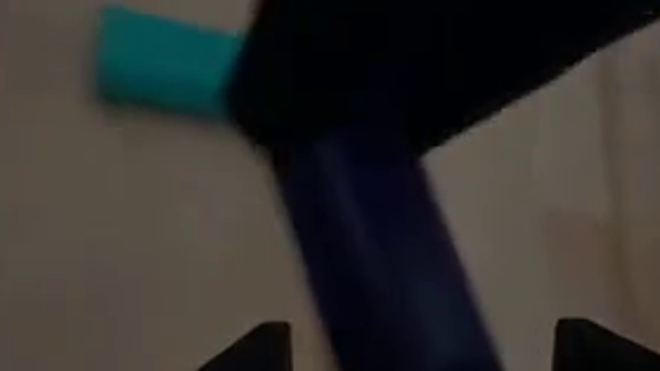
What's the depth to the surface at [178, 228]? Tell me briefly.
The depth of the surface at [178, 228] is 21.8 cm.
Estimate the distance that separates the surface at [249, 239] and the surface at [493, 183]. Tell me briefly.
Taking depth into account, the surface at [249, 239] and the surface at [493, 183] are 10.3 cm apart.
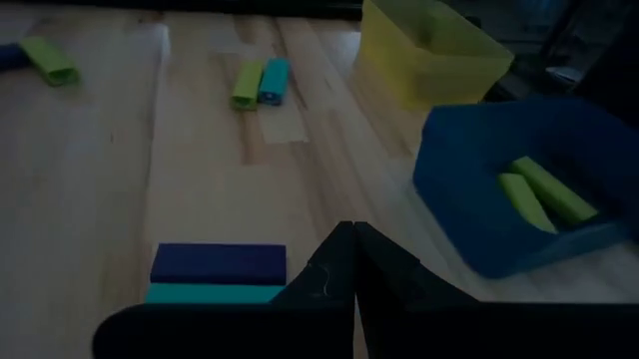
What's the depth to the surface at [114, 210]? Tell me briefly.
The depth of the surface at [114, 210] is 22.0 cm.
Estimate the distance that separates the surface at [548, 241] and the surface at [114, 210]. Tell me briefly.
Taking depth into account, the surface at [548, 241] and the surface at [114, 210] are 27.3 cm apart.
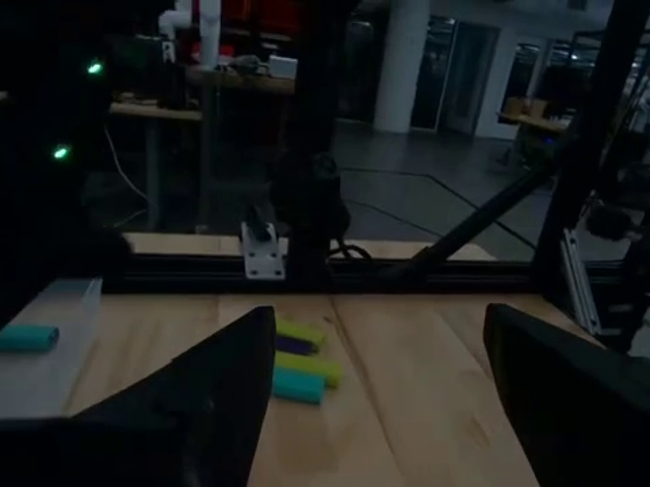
What's the depth to the surface at [458, 146]? Tell me briefly.
The depth of the surface at [458, 146] is 523.3 cm.
Estimate the distance that separates the surface at [344, 322] and the surface at [201, 237]. Tell me briefly.
Taking depth into account, the surface at [344, 322] and the surface at [201, 237] are 28.9 cm apart.
